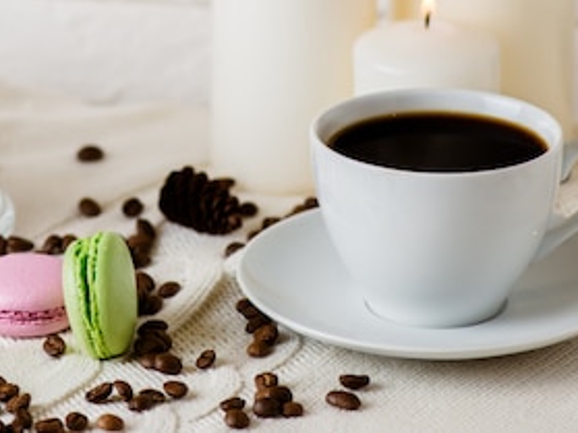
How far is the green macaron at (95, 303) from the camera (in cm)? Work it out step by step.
Opposite edges: (97, 231), (108, 360)
Physical span ≈ 4.9 cm
Span in the image = √((108 - 97)² + (360 - 231)²) = 129 px
Focal length ≈ 3150 px
Distance from the camera = focal length · physical span / span in the image = 3150 · 4.9 / 129 = 119.7 cm
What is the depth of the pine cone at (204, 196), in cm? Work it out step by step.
Opposite edges: (158, 200), (239, 201)
Physical span ≈ 3.4 cm
Span in the image = √((239 - 158)² + (201 - 200)²) = 81 px
Distance from the camera = focal length · physical span / span in the image = 3150 · 3.4 / 81 = 132.2 cm
